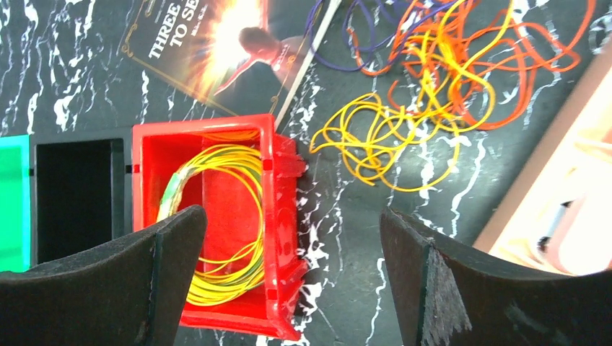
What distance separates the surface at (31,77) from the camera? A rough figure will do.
397 mm.
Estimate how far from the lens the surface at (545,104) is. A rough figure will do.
231 mm.
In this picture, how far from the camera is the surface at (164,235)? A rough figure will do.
107 mm.
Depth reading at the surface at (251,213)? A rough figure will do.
300 mm.
